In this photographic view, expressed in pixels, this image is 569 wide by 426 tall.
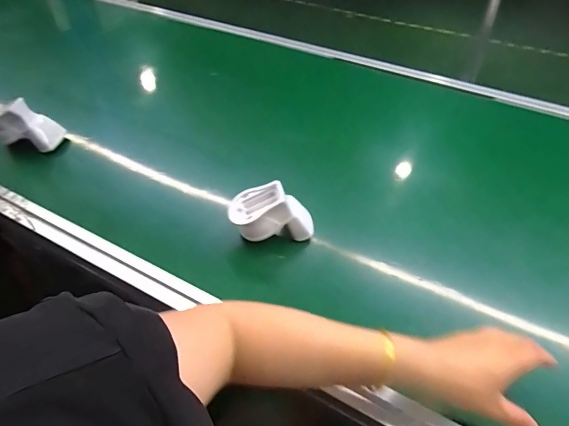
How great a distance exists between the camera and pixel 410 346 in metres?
0.365

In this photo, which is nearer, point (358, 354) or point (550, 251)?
point (358, 354)

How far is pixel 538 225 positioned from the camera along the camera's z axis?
0.611 m

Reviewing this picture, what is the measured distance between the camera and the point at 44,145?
636mm

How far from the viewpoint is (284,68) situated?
1.099 meters

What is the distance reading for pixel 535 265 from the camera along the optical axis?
61.6cm

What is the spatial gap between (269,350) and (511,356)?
0.766ft

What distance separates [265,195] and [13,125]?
48.6 centimetres

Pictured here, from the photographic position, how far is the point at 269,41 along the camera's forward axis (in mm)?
998

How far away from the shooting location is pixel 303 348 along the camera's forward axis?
0.338m

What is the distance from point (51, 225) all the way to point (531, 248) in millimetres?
789

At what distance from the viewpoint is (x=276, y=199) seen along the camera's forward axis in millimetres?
503

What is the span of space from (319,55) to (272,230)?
26.70 inches

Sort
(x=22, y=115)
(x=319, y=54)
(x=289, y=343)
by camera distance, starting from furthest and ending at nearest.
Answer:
(x=319, y=54) > (x=22, y=115) > (x=289, y=343)

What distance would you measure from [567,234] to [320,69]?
74.8cm

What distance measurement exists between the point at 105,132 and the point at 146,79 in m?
0.363

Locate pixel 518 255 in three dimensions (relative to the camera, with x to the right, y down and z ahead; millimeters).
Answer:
(403, 74, 629)

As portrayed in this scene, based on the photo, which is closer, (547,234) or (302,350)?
(302,350)

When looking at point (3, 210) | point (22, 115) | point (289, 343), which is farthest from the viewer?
point (22, 115)

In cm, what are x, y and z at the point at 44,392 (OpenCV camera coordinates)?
(-10.6, 7.9, 15.1)

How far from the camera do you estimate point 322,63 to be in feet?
3.398

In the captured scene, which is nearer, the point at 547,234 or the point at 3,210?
the point at 3,210

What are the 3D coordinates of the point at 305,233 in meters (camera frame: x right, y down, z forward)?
(0.031, 0.032, 0.545)
